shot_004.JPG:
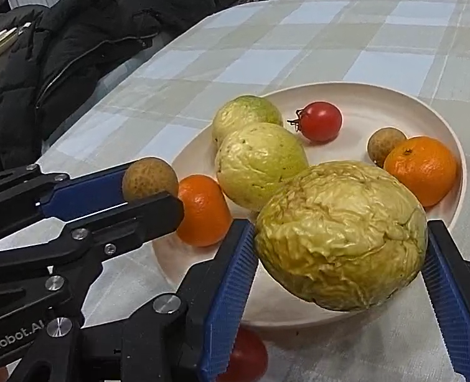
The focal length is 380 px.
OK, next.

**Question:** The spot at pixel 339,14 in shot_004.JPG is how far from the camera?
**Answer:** 463 mm.

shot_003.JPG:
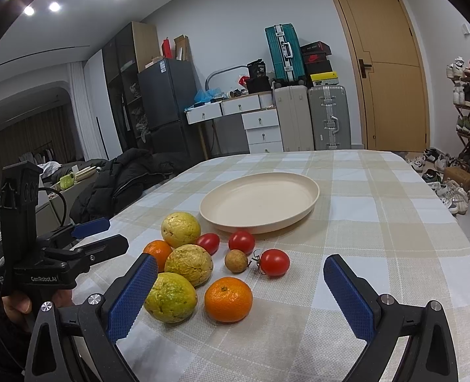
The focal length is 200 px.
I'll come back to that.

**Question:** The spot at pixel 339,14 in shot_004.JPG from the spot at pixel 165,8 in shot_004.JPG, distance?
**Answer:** 629 mm.

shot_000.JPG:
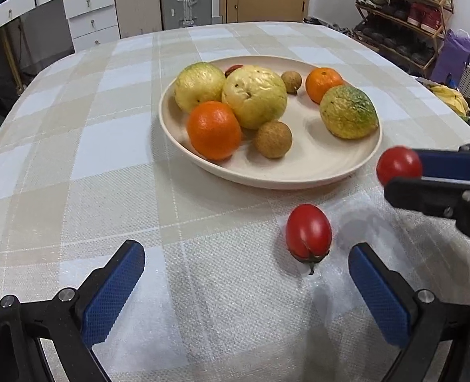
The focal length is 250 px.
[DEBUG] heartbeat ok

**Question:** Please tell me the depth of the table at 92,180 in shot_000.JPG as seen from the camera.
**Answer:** 205 mm.

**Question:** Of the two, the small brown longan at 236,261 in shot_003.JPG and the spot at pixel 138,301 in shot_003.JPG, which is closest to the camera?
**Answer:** The spot at pixel 138,301 in shot_003.JPG.

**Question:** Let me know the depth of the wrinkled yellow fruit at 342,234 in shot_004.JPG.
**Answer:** 91 mm.

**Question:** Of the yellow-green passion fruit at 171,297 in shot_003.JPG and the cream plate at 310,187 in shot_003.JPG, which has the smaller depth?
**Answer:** The yellow-green passion fruit.

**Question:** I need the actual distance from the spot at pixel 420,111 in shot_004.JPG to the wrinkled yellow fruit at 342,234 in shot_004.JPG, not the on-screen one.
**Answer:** 190 mm.

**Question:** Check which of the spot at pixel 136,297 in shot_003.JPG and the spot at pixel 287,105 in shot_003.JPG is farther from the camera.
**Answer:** The spot at pixel 287,105 in shot_003.JPG.

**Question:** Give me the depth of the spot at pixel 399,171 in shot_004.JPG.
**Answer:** 195 mm.

